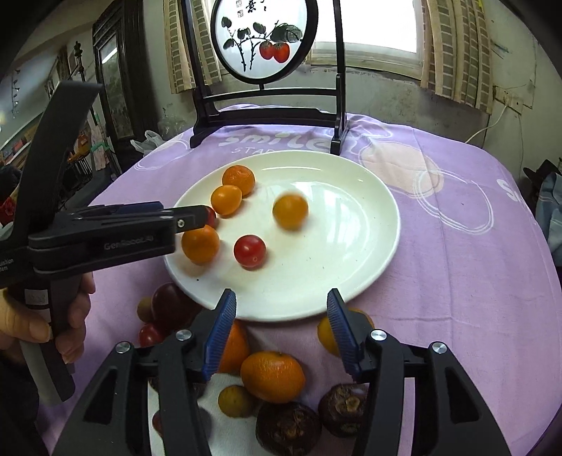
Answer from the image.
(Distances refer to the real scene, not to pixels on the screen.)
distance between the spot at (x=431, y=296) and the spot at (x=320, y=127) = 40.6 centimetres.
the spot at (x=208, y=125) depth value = 48.4 centimetres.
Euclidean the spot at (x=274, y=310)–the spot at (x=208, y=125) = 51.5 centimetres.
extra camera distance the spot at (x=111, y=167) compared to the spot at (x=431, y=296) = 117.8 centimetres.
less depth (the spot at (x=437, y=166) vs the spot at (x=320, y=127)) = The spot at (x=437, y=166).
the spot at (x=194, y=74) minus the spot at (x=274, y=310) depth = 23.0 centimetres.
